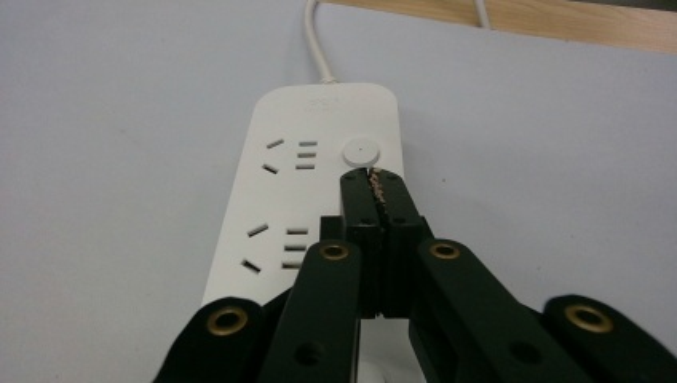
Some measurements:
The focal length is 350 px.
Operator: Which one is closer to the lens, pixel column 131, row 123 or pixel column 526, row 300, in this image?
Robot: Pixel column 526, row 300.
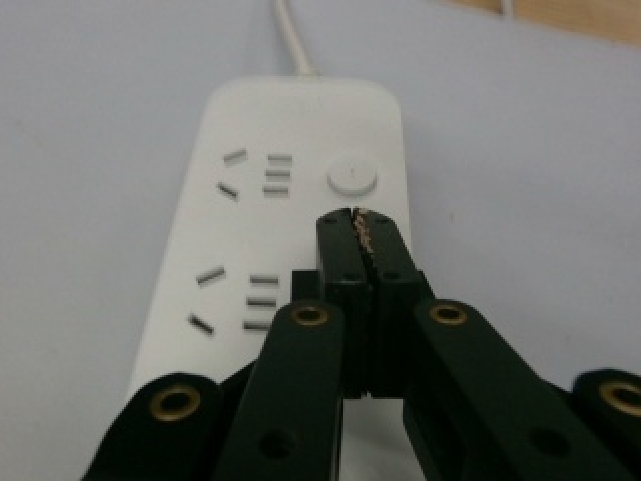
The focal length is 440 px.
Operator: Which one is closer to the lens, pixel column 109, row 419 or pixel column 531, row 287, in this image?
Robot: Pixel column 109, row 419.
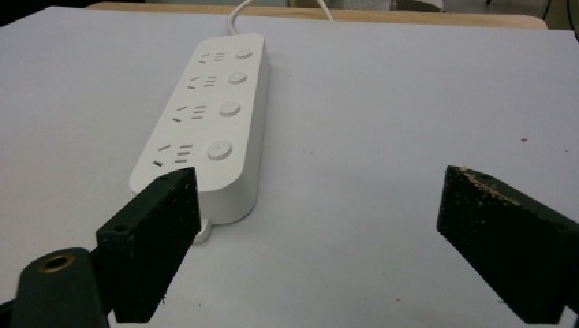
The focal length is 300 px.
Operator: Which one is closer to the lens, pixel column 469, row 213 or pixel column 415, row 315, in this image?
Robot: Pixel column 469, row 213.
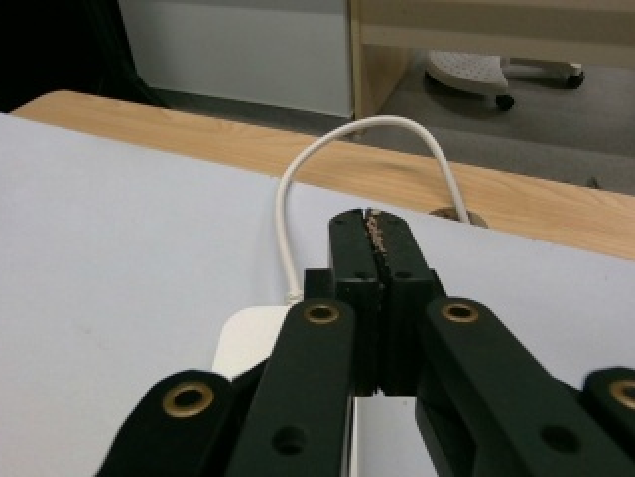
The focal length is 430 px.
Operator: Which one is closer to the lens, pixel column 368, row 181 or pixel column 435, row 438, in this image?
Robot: Pixel column 435, row 438.
